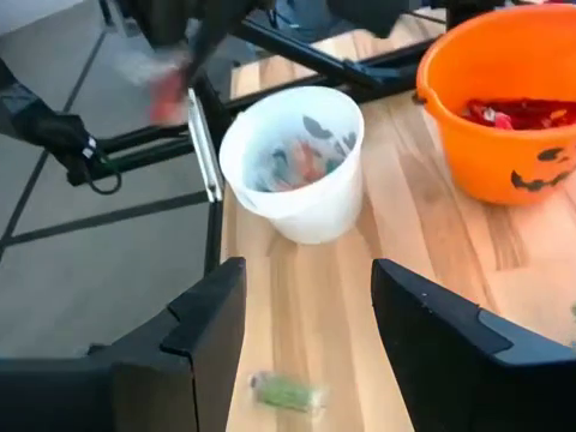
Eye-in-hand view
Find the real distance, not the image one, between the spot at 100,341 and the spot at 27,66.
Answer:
Approximately 3.35 meters
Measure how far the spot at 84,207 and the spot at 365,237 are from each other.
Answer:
Approximately 2.01 meters
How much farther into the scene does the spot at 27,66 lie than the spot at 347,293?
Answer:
Approximately 3.22 meters
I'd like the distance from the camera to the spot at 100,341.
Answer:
Approximately 1.48 meters
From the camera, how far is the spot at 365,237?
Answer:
Approximately 0.43 meters
